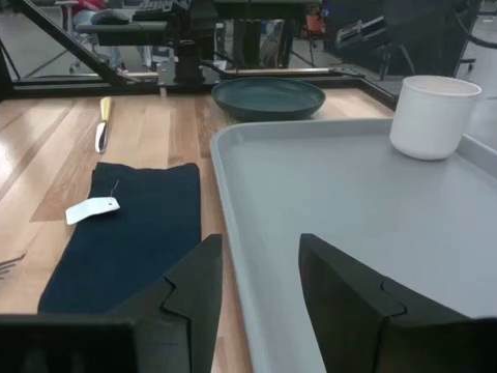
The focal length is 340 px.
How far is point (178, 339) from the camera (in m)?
0.052
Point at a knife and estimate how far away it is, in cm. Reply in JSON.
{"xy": [101, 128], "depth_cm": 51.3}
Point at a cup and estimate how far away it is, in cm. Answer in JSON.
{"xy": [438, 97], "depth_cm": 38.9}
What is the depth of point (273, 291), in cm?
25.6
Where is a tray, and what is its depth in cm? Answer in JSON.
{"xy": [447, 222], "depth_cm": 33.5}
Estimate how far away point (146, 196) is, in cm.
35.5
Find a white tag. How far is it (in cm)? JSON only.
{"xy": [97, 205], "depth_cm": 33.0}
